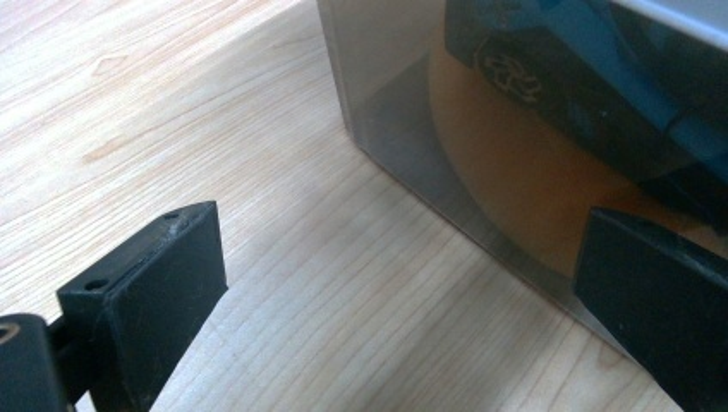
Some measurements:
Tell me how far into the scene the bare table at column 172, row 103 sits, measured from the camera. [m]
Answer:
Looks like 0.202m.
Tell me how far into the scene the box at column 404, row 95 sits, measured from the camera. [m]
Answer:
Looks like 0.119m.
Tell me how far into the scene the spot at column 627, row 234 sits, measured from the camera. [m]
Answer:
Looks like 0.076m.
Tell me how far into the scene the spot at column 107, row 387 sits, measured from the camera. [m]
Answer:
Looks like 0.061m.
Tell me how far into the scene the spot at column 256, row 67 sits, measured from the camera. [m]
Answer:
Looks like 0.214m.
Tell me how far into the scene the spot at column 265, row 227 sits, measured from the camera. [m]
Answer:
Looks like 0.166m.
